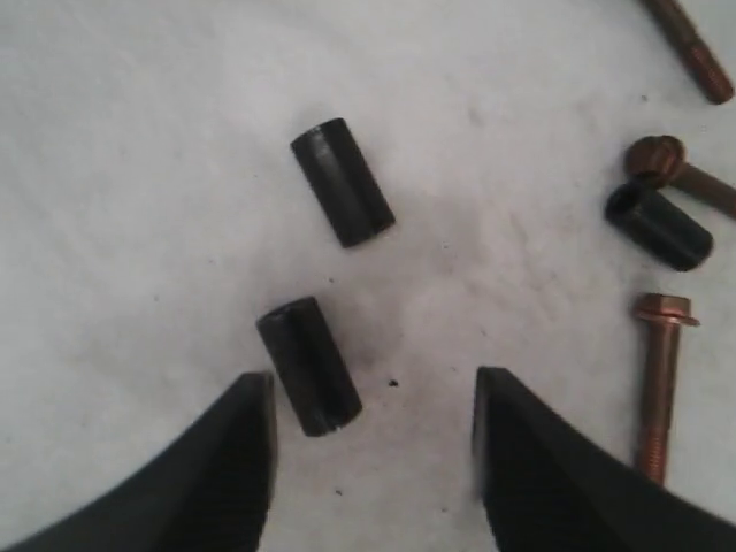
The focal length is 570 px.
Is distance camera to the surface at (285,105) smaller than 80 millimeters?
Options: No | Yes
No
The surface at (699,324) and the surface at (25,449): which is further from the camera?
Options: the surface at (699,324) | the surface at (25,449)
the surface at (699,324)
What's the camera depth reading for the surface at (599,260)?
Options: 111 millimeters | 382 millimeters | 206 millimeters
206 millimeters
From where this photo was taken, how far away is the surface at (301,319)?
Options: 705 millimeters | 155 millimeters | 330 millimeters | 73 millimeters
155 millimeters
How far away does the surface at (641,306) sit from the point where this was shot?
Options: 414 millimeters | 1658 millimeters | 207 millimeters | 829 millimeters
207 millimeters
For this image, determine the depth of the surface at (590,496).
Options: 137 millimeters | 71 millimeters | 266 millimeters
71 millimeters
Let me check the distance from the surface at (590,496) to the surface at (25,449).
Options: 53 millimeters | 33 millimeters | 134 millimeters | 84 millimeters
134 millimeters
